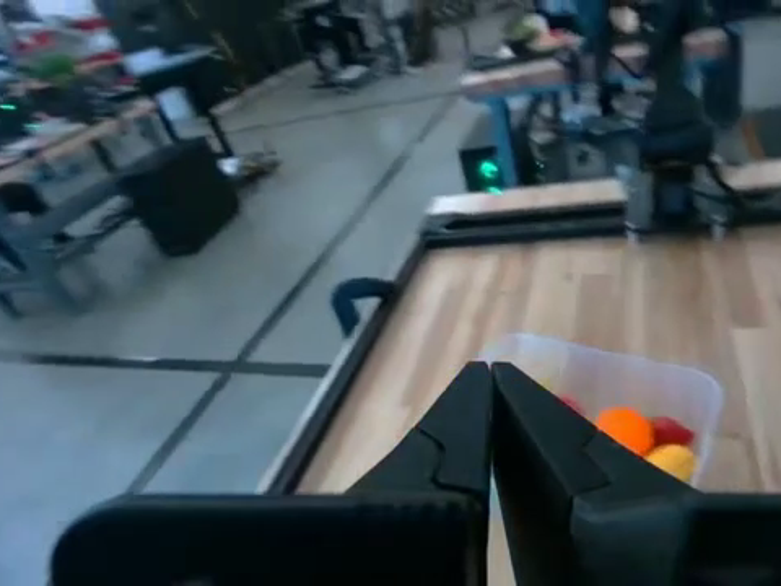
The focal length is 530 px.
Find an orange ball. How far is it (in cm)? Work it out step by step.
Position in the image: (620, 422)
Opposite edges: (604, 410), (652, 445)
Span in pixels = sqrt((652 - 604)**2 + (445 - 410)**2) = 59 px
Actual span ~ 4.6 cm
Depth = focal length * actual span / span in pixels = 530 * 4.6 / 59 = 41.3 cm
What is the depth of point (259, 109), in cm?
508.1
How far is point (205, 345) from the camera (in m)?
2.269
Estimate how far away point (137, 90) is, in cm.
313.9
